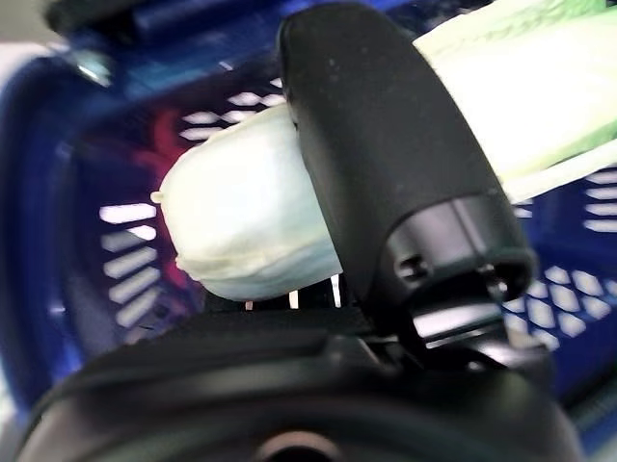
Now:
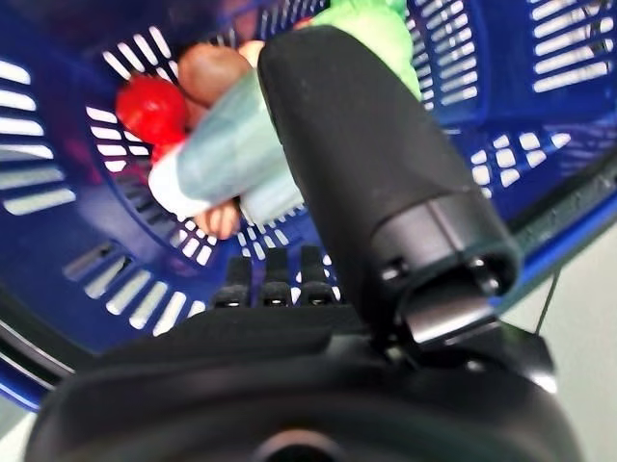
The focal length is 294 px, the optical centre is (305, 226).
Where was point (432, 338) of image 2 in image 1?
moved
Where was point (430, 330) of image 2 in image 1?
moved
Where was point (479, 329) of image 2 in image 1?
on the gripper
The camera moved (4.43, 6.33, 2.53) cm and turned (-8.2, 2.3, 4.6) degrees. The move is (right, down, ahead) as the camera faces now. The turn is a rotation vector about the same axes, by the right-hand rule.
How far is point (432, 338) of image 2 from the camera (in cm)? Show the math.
Same point in image 1: it moved, so can't triangulate
Depth by eye ≈ 5.5 cm
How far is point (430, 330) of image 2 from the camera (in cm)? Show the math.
Same point in image 1: it moved, so can't triangulate
Depth by eye ≈ 5.5 cm
